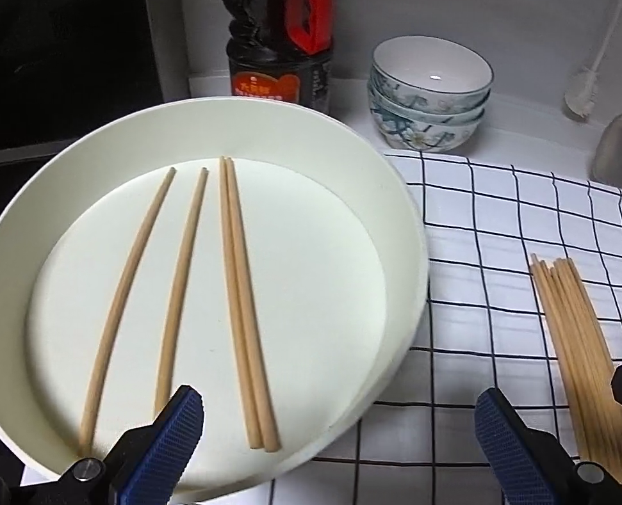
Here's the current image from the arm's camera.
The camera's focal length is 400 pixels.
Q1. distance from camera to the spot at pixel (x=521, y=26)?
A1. 0.337 m from the camera.

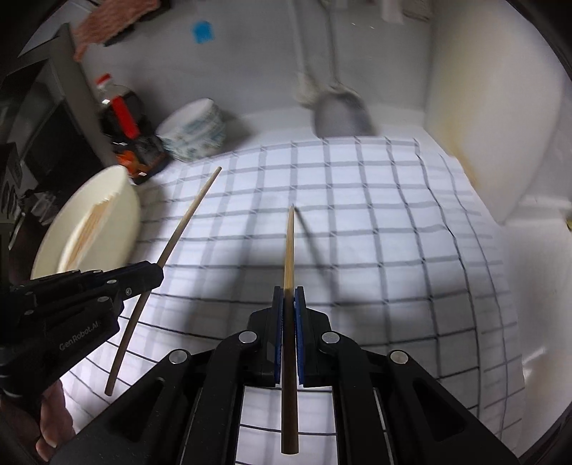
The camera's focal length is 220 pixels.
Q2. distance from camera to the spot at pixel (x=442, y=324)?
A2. 0.153 m from the camera.

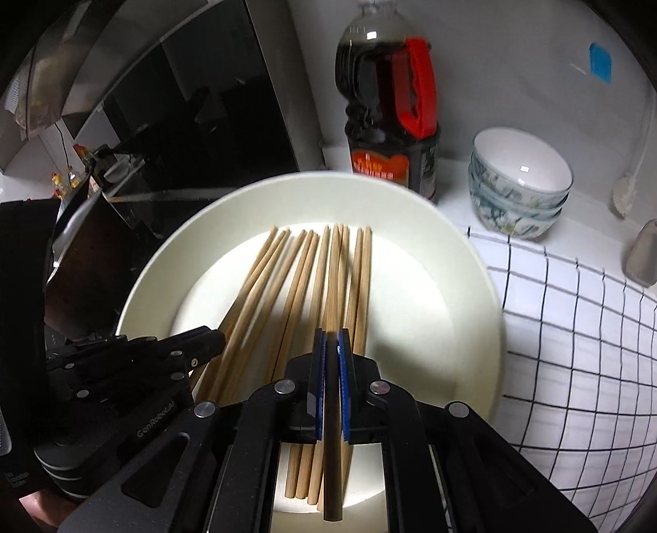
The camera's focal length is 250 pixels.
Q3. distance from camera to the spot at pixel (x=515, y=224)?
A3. 0.195 m from the camera.

